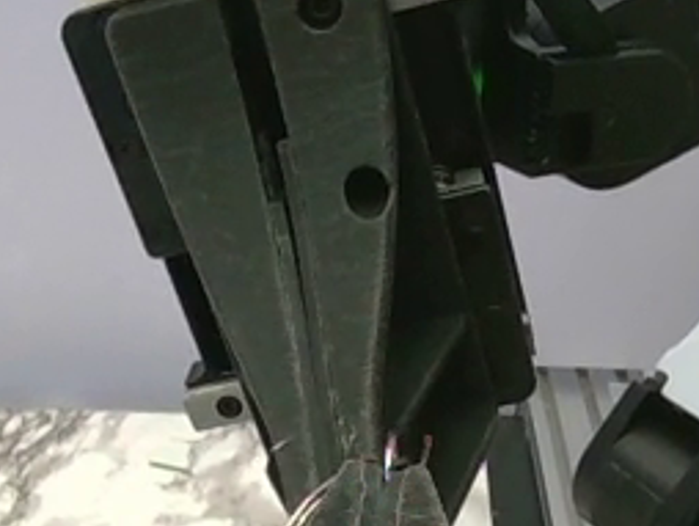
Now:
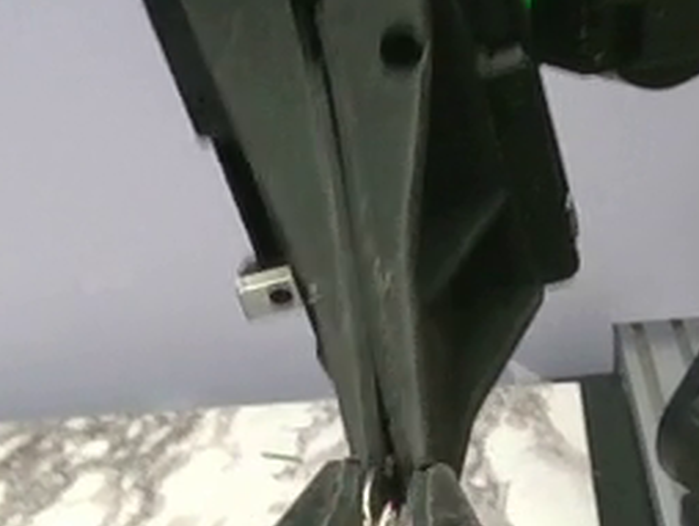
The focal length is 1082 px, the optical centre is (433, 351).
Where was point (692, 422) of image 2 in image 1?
[610, 467]
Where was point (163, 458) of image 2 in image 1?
[42, 457]
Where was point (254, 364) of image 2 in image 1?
[147, 370]
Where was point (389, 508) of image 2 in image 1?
moved
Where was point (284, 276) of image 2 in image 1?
moved
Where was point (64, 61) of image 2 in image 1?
out of view
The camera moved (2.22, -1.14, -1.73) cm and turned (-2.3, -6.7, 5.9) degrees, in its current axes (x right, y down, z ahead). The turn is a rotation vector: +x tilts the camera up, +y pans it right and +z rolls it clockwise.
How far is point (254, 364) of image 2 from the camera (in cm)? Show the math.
In image 1: (147, 370)
Lens distortion: small
Without the rotation = (147, 370) rotated by (2.3, 6.7, -5.9) degrees = (280, 349)
Shift in x = 280 − 254 = 26 px
Pixels from centre = 280 − 433 = -153 px
Depth = (focal length × move right − pixels from centre × move ahead) ÷ shift = (1082 × 2.22 − (-153) × (-1.73)) ÷ 26 = (2402.04 − 264.69) ÷ 26 = 2137.35 ÷ 26 = 82.2 cm
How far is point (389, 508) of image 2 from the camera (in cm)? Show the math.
In image 1: it moved, so can't triangulate
Depth by eye ≈ 17.2 cm
